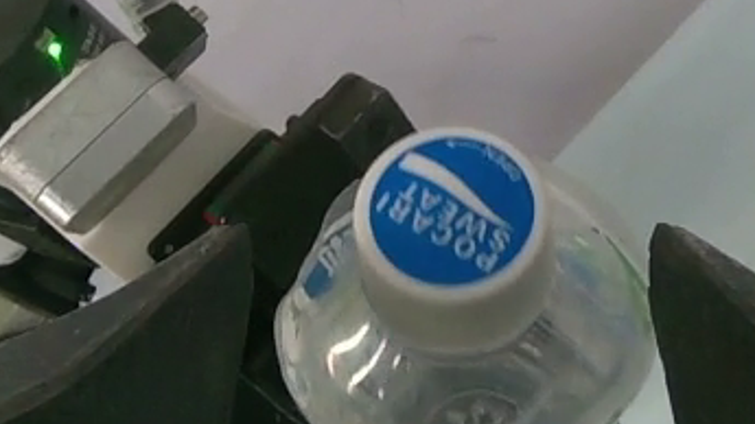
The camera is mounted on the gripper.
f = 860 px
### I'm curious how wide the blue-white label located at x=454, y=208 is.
2.6 cm.

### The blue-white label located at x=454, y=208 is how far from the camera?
13.6 cm.

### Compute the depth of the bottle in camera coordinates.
14.1 cm.

